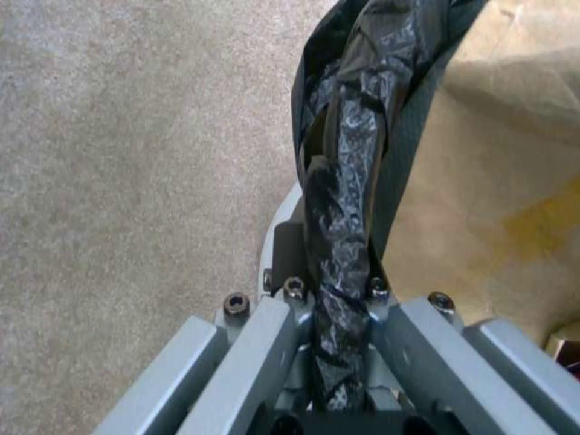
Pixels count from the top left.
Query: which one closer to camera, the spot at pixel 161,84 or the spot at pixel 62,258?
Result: the spot at pixel 62,258
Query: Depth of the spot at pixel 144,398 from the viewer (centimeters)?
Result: around 6.6 cm
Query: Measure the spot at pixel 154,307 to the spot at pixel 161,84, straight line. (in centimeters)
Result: around 18.4 cm
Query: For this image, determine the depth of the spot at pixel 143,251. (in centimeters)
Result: around 29.4 cm
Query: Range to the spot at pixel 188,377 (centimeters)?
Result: around 7.4 cm
